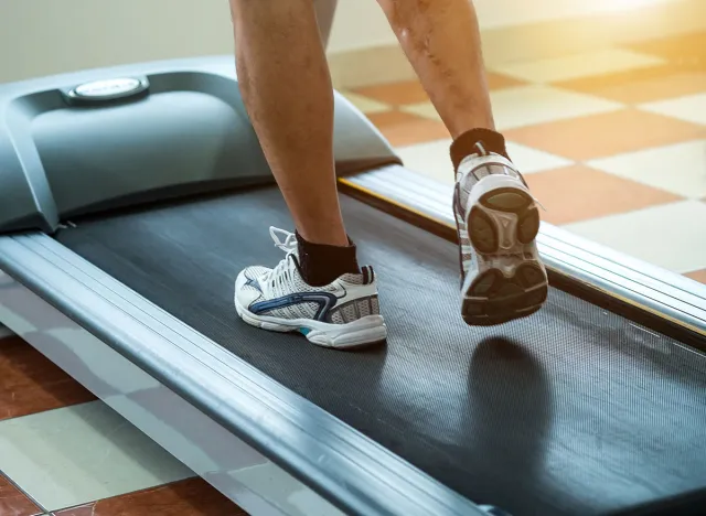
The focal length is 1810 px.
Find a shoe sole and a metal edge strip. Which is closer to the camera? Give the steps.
Shoe sole: pixel (323, 330), depth ≈ 285.9 cm
Metal edge strip: pixel (554, 248), depth ≈ 326.8 cm
Compare the depths: 285.9 < 326.8
Closer: shoe sole
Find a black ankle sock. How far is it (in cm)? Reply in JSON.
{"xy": [325, 261], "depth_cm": 284.9}
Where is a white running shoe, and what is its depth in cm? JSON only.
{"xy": [498, 240], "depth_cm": 267.9}
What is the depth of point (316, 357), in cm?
283.2
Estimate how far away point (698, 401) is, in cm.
266.7
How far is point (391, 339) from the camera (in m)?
2.901
